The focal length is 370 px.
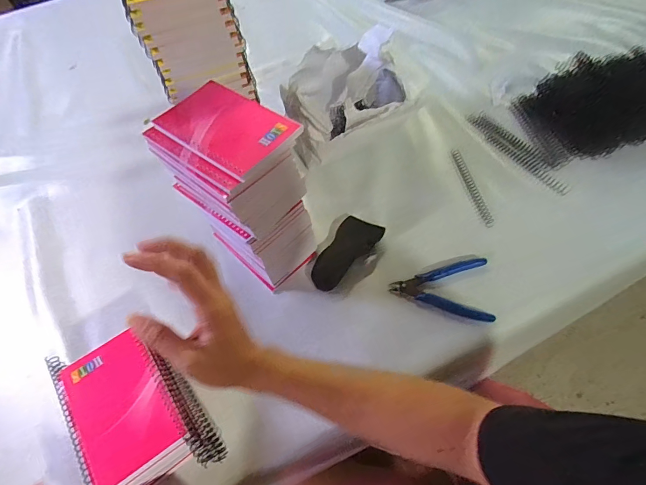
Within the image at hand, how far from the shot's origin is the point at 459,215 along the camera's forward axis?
1.716 feet

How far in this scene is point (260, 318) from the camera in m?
0.46

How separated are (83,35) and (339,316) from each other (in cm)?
88.6

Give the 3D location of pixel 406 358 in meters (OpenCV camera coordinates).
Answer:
(0.098, 0.137, 0.430)

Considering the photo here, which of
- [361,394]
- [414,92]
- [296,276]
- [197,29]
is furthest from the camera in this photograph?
[414,92]

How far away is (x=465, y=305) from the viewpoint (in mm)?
443

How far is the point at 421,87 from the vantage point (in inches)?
26.45

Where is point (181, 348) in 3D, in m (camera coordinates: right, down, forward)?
(-0.106, 0.080, 0.277)

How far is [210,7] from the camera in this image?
0.37 meters

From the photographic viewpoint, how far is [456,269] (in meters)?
0.47

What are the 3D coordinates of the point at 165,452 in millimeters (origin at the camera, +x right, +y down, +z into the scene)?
(-139, 185, 318)

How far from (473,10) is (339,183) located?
0.62 metres

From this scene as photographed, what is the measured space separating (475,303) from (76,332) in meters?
0.49

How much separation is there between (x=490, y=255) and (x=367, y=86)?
300 millimetres

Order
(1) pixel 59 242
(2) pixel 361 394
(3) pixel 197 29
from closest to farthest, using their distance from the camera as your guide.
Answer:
(2) pixel 361 394
(3) pixel 197 29
(1) pixel 59 242

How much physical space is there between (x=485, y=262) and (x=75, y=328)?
522mm

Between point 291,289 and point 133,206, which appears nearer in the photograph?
point 291,289

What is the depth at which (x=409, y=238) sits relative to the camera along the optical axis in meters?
0.51

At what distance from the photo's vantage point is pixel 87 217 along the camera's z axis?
581 mm

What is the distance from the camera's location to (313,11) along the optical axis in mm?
833

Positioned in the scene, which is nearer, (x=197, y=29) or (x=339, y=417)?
(x=339, y=417)

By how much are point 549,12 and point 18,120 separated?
1.19 m
